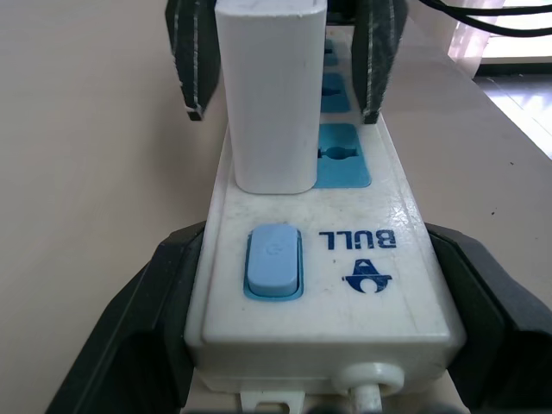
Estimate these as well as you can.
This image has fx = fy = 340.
Looking at this photo, what's the depth of the surface at <353, 306>? (Unit: millimetres) Digits only.
Answer:
71
Under 95 mm from the camera, the blue switch at pixel <273, 259>? Write 1 for yes and 0 for no.
Answer:
1
More than 200 mm between the camera and the surface at <286, 289>? Write 1 for yes and 0 for no.
Answer:
0
Compute the depth of the surface at <327, 373> in camera coordinates. (Unit: millimetres) Digits only.
Answer:
74
How far from the blue switch at pixel <273, 259> is the surface at <327, 373>? (Unit: millimetres) Digits only.
Answer:
28
Say the depth of the surface at <448, 254>. (Unit: millimetres) Digits only.
Answer:
78
Can you tell how far the surface at <152, 190> is from the camera? (Unit: millimetres) Digits only.
Answer:
139
